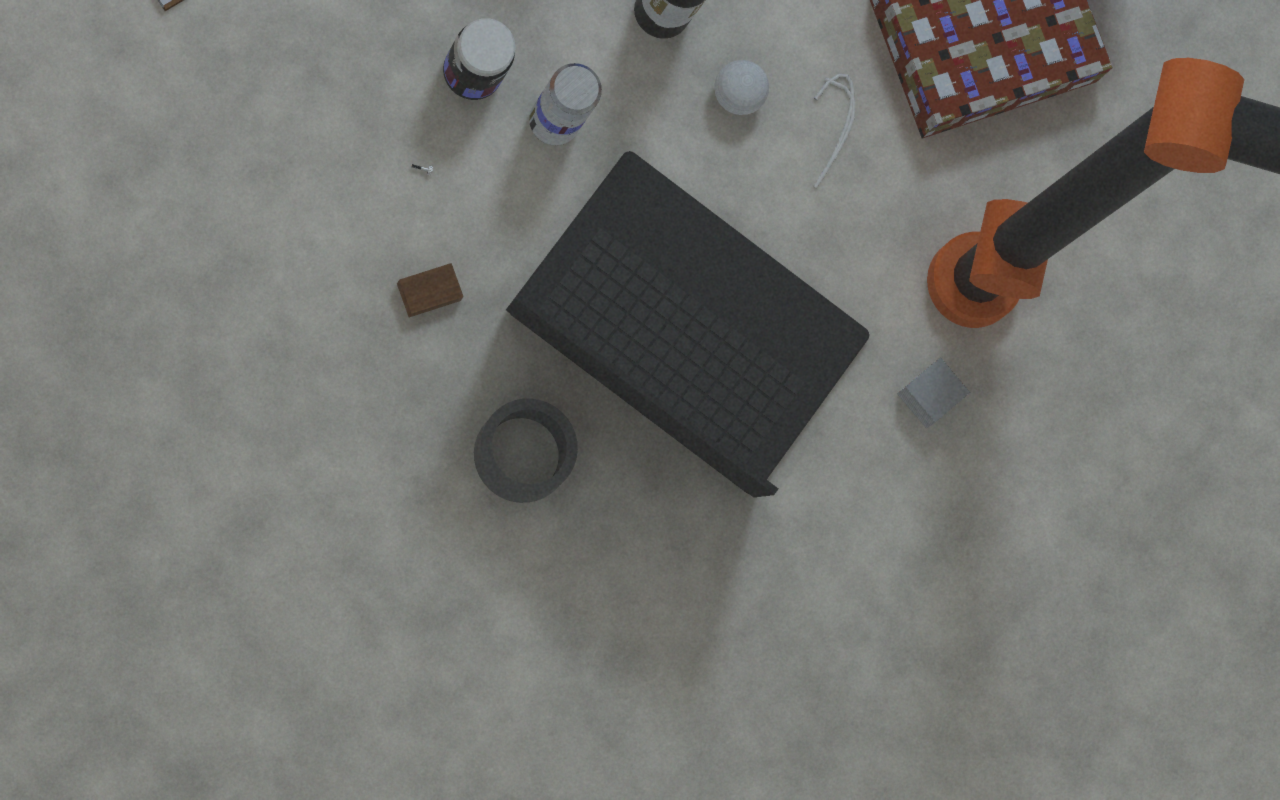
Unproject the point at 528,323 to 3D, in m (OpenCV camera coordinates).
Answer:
(-0.112, -0.077, 4.176)

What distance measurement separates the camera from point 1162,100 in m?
3.636

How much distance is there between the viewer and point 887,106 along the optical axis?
4349 millimetres

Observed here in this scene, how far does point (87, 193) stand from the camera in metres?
4.170

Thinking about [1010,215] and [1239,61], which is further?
[1239,61]

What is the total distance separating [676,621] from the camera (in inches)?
165.44

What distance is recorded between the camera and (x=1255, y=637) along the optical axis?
4.316m

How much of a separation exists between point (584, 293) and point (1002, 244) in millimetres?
435

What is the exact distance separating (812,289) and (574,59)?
34.3 centimetres

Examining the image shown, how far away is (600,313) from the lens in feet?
13.892

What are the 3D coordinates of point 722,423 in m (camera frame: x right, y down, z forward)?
(0.084, 0.024, 4.237)

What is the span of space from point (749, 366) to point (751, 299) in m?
0.070

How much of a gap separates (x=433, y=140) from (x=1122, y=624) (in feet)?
2.851

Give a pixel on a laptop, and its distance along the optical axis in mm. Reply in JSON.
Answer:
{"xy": [689, 323], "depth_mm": 4251}

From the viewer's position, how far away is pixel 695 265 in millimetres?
4264

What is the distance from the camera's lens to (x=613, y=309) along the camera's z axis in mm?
4238
